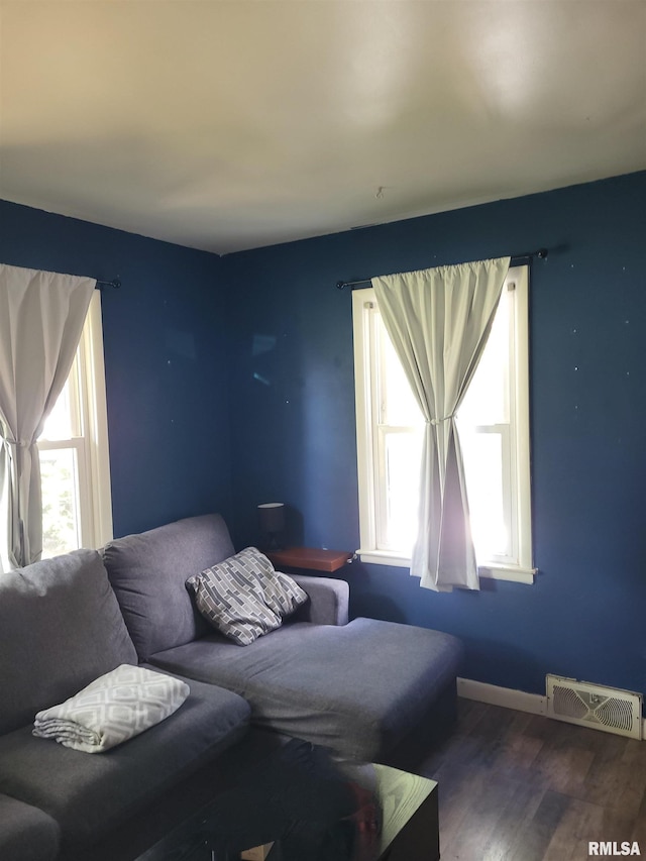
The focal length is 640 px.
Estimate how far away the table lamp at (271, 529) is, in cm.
367.6
